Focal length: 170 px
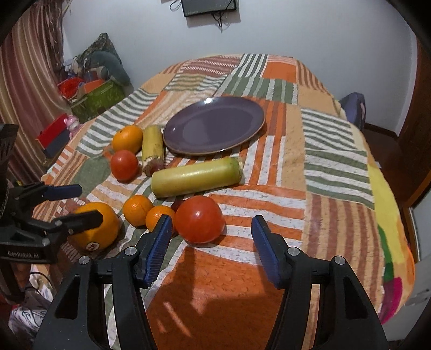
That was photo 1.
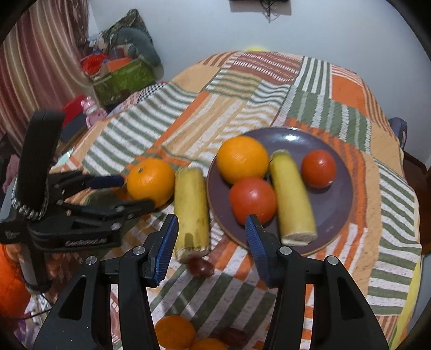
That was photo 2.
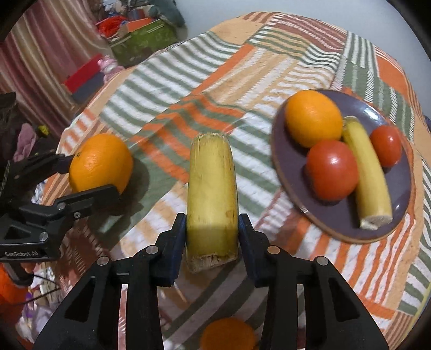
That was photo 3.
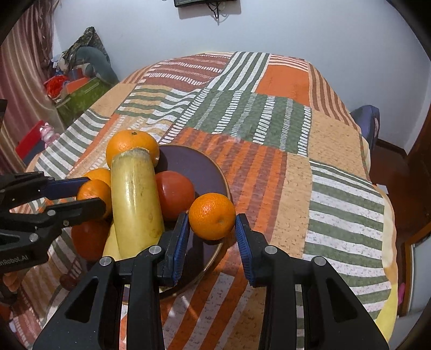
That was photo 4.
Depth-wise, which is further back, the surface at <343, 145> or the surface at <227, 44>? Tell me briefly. The surface at <227, 44> is the more distant one.
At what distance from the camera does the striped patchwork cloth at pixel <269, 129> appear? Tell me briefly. The depth is 0.237 meters.
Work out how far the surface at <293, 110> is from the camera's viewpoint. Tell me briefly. Roughly 0.242 meters from the viewpoint.
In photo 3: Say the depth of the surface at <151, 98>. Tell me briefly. Roughly 0.233 meters from the viewpoint.
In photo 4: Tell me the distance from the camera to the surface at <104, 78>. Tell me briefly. I'd say 1.048 meters.
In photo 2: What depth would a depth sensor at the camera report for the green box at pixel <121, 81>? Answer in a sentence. The camera is 1.039 meters from the green box at pixel <121, 81>.
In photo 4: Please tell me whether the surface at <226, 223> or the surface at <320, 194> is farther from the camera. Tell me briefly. Probably the surface at <320, 194>.
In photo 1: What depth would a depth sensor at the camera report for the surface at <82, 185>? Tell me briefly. It's roughly 0.234 meters from the lens.
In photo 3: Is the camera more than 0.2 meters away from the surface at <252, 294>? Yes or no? no
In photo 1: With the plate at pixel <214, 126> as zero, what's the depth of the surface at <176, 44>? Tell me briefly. It's 0.719 meters farther away.
